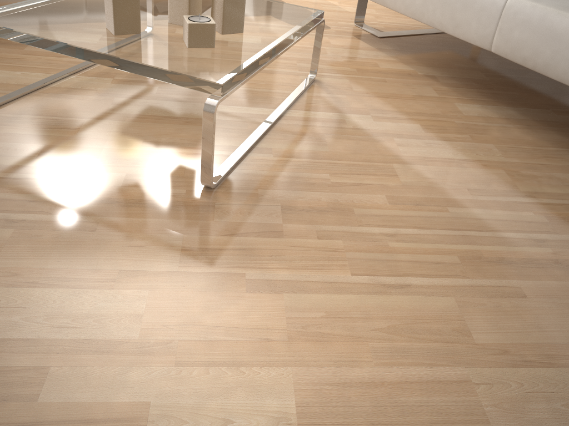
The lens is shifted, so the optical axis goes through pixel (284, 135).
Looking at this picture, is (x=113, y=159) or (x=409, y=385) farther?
(x=113, y=159)

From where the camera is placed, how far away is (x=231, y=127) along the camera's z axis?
53.1 inches

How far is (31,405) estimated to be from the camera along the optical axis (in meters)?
0.63

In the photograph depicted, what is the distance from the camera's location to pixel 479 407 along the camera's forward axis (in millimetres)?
701

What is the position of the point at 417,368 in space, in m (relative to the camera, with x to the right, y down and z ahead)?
(0.20, 0.36, 0.75)

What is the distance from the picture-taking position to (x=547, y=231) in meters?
1.09

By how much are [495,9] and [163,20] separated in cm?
103

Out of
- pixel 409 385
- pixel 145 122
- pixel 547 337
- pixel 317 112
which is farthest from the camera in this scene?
pixel 317 112

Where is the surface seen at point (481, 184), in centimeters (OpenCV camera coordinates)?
(50, 12, 123)

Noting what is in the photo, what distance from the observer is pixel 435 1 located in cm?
175

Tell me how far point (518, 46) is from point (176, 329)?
4.25 feet

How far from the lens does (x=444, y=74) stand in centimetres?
193

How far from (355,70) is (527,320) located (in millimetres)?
1160

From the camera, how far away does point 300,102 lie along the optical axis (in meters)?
1.54

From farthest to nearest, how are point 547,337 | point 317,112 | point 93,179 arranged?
point 317,112 → point 93,179 → point 547,337

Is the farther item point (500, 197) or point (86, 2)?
point (86, 2)

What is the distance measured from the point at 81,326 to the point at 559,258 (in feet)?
3.03

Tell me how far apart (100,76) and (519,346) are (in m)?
1.33

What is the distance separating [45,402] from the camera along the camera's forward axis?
0.64 m

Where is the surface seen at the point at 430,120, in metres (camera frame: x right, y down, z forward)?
(0.46, -0.05, 1.54)

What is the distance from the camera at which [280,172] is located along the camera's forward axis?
1.18m

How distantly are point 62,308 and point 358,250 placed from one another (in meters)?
0.54

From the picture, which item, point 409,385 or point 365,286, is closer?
point 409,385
